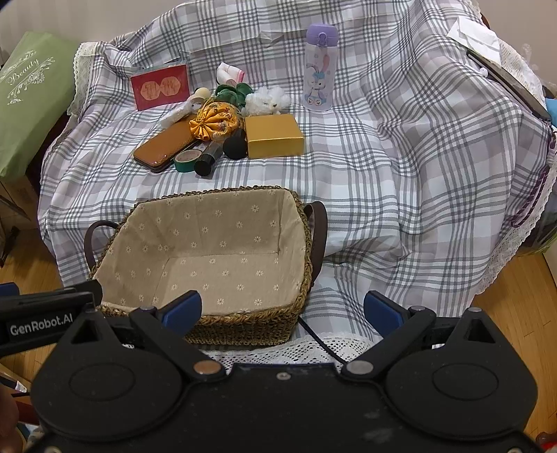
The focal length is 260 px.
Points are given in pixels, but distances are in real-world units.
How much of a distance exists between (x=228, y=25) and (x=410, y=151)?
480 mm

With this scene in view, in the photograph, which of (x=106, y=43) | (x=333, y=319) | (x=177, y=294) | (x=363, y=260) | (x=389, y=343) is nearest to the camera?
(x=389, y=343)

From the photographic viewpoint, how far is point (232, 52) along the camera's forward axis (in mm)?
494

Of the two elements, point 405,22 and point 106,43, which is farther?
point 106,43

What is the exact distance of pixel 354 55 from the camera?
474 millimetres

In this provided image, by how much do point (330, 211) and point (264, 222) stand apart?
3.51 inches

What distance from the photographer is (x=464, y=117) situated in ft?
0.835

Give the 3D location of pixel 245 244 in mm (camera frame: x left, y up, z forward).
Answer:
(56, -18, 361)

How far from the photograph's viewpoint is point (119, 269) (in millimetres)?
263

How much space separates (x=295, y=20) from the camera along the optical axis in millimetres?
429

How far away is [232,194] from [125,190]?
0.589 feet

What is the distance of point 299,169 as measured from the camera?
36.2 cm

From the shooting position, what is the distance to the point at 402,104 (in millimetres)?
372

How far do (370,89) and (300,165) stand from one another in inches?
10.21

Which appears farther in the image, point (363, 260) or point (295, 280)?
point (363, 260)

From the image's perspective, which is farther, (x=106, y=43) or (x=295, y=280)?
(x=106, y=43)

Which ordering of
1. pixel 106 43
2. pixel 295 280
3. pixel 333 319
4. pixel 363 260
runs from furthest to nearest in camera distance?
pixel 106 43, pixel 363 260, pixel 333 319, pixel 295 280

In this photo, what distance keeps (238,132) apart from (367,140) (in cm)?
20.9

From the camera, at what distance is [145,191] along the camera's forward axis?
0.339 metres

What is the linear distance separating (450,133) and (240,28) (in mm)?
490

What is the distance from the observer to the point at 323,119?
0.465m

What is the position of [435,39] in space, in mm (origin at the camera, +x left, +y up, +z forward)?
(-242, 309, 284)

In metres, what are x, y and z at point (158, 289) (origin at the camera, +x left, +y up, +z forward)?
(0.171, -0.079, 0.317)
